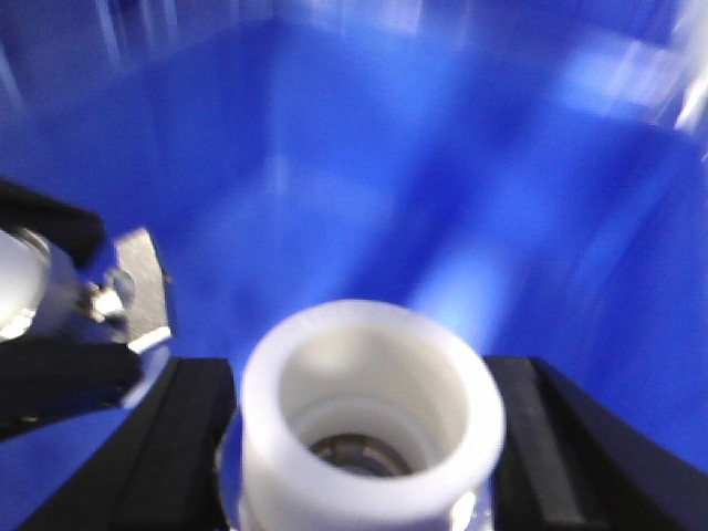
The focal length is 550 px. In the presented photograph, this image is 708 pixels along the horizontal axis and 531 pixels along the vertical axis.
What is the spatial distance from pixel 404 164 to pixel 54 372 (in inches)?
12.74

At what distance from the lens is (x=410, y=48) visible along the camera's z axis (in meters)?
0.379

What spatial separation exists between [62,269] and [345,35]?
0.946 ft

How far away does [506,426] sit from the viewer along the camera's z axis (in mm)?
86

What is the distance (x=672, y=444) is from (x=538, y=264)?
0.221 metres

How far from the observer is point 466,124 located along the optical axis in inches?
15.39

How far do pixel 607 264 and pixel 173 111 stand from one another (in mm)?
309

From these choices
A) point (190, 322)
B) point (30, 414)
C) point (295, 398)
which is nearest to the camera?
point (295, 398)

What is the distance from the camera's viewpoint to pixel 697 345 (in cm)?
21.0

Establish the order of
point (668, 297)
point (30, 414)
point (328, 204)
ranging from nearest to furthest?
1. point (30, 414)
2. point (668, 297)
3. point (328, 204)

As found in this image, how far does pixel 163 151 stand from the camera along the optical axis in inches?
14.38

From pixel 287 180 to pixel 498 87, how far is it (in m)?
0.177

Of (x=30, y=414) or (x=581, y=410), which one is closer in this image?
(x=581, y=410)

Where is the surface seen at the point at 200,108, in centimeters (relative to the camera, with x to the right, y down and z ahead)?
(-10.5, -9.6, 38.1)

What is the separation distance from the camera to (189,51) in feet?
1.147

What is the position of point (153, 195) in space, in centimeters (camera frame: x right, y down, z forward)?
(-13.4, -3.5, 36.9)

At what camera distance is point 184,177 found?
39.8 cm

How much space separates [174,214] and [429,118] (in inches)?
7.77

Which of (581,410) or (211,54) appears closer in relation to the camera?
(581,410)

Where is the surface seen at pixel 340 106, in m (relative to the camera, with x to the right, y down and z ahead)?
(-0.009, -0.109, 0.425)

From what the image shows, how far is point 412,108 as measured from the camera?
1.323 feet

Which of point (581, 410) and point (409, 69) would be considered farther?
point (409, 69)

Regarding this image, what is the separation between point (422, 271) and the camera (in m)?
0.397
